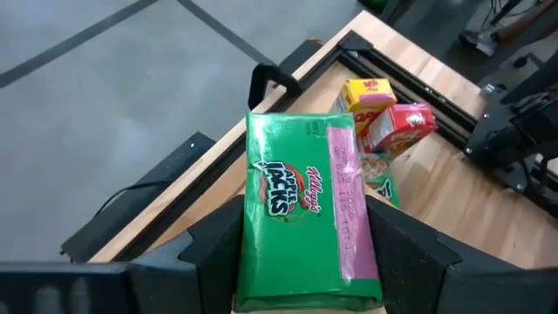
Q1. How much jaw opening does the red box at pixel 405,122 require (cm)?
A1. 11.9cm.

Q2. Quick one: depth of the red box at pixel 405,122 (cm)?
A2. 40.1cm.

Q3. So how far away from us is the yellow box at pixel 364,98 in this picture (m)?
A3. 0.407m.

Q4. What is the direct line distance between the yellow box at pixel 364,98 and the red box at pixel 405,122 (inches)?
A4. 2.6in.

